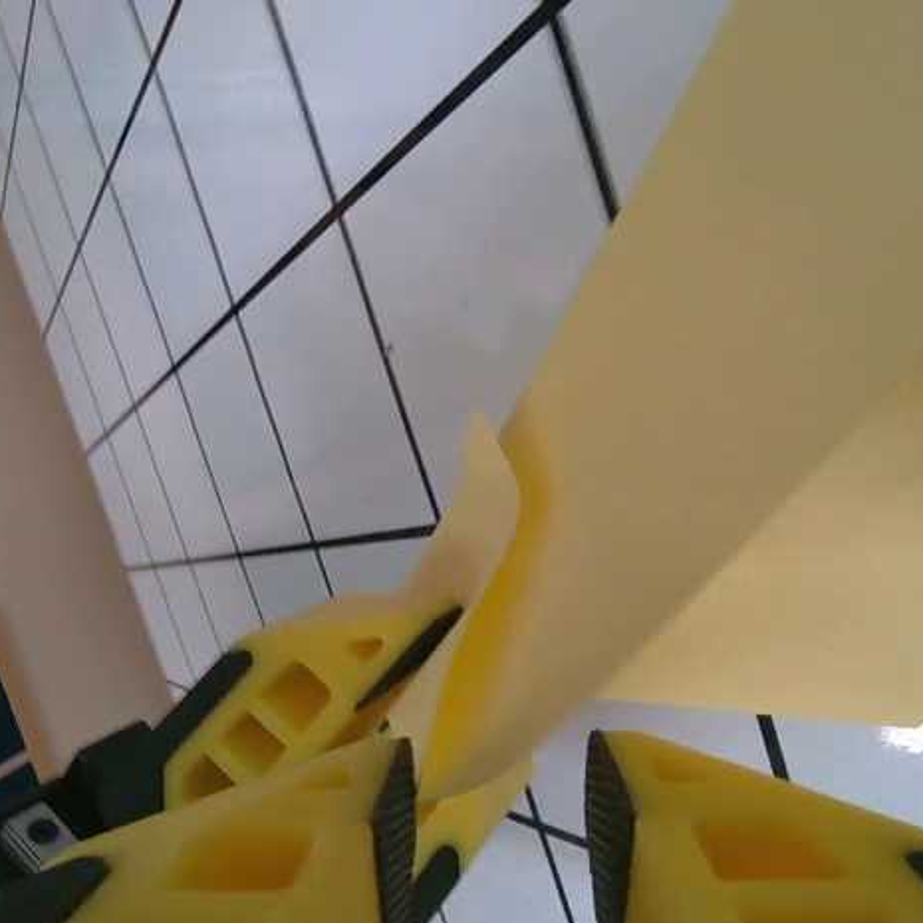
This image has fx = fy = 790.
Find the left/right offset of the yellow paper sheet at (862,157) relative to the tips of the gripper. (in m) right: 0.053 metres
